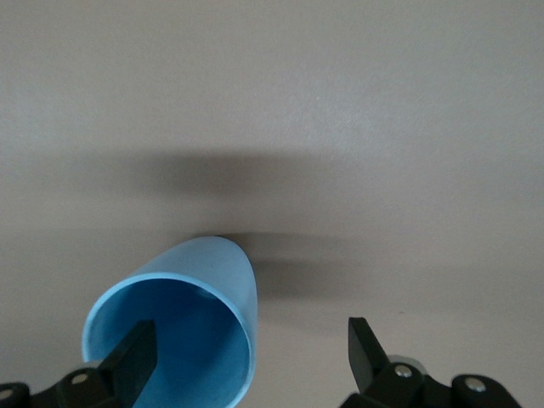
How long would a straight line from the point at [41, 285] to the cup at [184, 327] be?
About 13.5 centimetres.

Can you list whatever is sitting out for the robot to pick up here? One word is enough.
Cup

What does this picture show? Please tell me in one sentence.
A blue cup is on a plain greyish surface, with the black fingers of a gripper at the bottom of the view.

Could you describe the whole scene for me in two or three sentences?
A plain light blue cup with its open end facing the camera is on a bare, greyish surface. Soft, blurry shadows fall on the surface behind it. Two black gripper fingers with metal screws reach in from the bottom left and bottom right, and the left one overlaps the cup's opening.

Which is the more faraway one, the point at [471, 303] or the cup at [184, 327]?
The point at [471, 303].

